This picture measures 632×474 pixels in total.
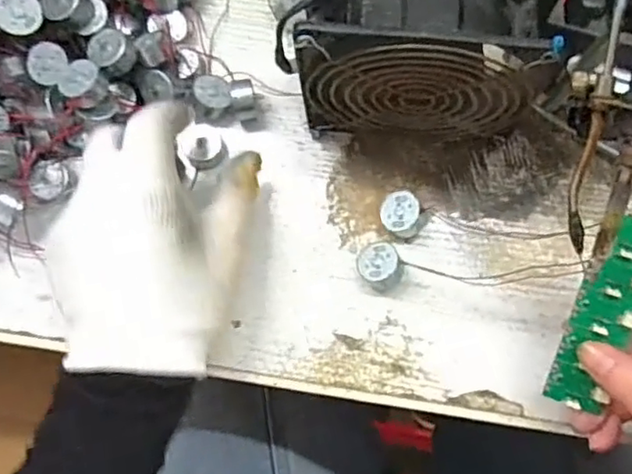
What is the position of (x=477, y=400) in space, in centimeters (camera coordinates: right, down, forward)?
(8.9, 8.9, 34.1)

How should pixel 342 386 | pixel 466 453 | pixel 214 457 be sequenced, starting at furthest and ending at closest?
pixel 466 453, pixel 214 457, pixel 342 386

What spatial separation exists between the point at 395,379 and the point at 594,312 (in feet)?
0.36

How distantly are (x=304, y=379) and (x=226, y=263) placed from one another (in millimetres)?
83

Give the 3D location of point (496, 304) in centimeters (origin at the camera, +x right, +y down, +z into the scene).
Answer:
(10.3, 3.8, 35.1)

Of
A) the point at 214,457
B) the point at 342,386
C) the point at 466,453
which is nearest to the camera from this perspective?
the point at 342,386

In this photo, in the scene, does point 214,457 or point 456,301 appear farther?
point 214,457

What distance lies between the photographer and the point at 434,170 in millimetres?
371

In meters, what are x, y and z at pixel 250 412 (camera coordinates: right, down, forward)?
(-0.042, 0.116, 0.424)

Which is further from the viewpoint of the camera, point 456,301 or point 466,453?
point 466,453

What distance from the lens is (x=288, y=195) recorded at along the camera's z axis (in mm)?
374

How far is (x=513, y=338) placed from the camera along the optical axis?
13.72 inches

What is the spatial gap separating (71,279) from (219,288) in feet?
0.23

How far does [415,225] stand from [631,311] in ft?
0.39

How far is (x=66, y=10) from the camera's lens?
34.7 cm

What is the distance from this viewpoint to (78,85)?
34.1cm

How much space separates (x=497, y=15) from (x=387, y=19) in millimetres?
51

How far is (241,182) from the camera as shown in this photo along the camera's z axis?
0.34m

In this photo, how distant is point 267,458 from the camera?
1.392 feet

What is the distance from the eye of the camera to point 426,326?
353mm

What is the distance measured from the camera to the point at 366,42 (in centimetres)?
27.3
